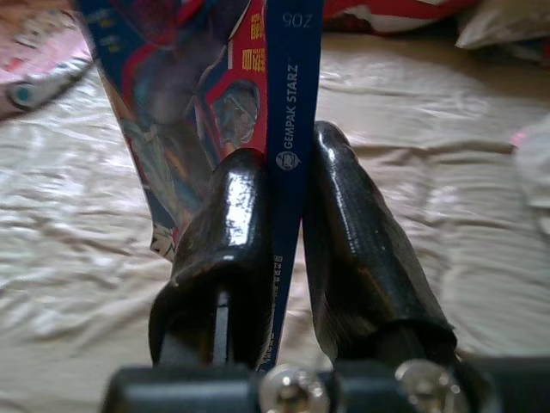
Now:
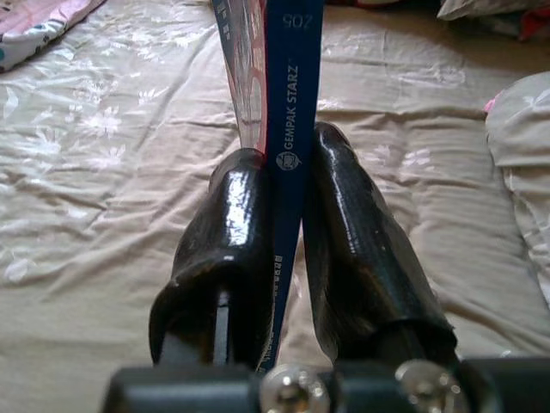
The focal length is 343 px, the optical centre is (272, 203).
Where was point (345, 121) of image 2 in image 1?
[367, 157]
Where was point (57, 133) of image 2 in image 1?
[80, 174]
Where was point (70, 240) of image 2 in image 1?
[96, 289]
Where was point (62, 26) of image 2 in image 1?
[85, 63]
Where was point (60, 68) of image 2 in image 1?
[83, 105]
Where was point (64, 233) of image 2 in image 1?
[89, 282]
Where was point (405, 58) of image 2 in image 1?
[425, 87]
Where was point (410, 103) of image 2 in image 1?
[434, 137]
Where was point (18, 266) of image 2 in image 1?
[45, 318]
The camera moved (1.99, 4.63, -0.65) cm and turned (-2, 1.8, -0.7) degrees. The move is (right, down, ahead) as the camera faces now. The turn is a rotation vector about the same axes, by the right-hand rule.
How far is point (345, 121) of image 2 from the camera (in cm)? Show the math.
In image 1: (367, 157)
Lens distortion: small
Without the rotation = (367, 157) rotated by (2, -1.8, 0.7) degrees = (357, 146)
Disparity in y = 146 − 121 = 25 px
Pixels from centre = 146 − 203 = -57 px
Depth = (focal length × move down − pixels from centre × move ahead) ÷ disparity = (343 × 4.63 − (-57) × (-0.65)) ÷ 25 = (1588.09 − 37.05) ÷ 25 = 1551.04 ÷ 25 = 62.0 cm
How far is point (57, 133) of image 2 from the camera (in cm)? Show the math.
In image 1: (80, 174)
Lens distortion: small
Without the rotation = (80, 174) rotated by (2, -1.8, 0.7) degrees = (65, 159)
Disparity in y = 159 − 133 = 26 px
Pixels from centre = 159 − 203 = -44 px
Depth = (focal length × move down − pixels from centre × move ahead) ÷ disparity = (343 × 4.63 − (-44) × (-0.65)) ÷ 26 = (1588.09 − 28.6) ÷ 26 = 1559.49 ÷ 26 = 60.0 cm
